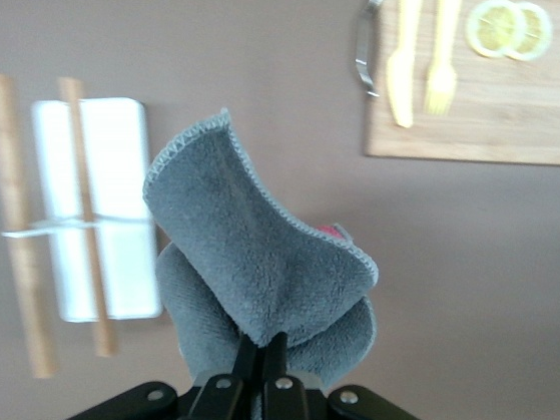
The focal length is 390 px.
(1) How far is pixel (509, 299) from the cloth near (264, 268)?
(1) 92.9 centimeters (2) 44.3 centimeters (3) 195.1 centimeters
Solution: 2
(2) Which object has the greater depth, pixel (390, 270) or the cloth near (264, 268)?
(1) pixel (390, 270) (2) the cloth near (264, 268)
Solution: 1
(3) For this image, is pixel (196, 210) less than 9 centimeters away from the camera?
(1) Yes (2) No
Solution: 2
